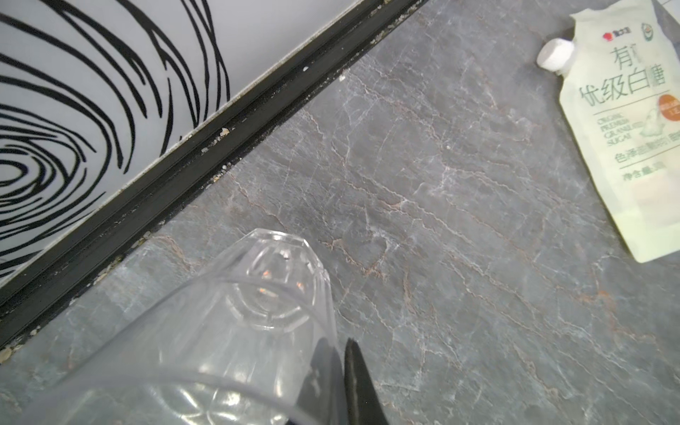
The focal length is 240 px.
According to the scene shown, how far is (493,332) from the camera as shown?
0.564ft

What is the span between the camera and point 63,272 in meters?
0.172

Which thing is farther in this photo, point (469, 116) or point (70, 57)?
point (469, 116)

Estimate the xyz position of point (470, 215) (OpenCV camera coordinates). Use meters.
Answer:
(0.103, -0.001, 0.184)

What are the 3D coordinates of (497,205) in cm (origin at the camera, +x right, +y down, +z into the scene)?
(12.6, -0.8, 18.8)

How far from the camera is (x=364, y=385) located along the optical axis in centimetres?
6.9

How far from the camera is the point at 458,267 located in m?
0.176

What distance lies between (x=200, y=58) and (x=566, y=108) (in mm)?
298

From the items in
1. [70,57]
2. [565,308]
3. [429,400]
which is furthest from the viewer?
[565,308]

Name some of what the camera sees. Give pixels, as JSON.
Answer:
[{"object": "clear glass", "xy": [239, 313]}]

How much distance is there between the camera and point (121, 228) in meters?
0.184

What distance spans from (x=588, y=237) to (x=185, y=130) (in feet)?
1.144

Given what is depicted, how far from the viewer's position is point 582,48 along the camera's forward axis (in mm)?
201

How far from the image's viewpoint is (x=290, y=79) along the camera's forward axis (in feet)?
0.768

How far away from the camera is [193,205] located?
0.519ft

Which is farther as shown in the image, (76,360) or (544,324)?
(544,324)

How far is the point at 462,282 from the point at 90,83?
0.264 metres

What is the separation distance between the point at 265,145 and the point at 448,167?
14.2 centimetres
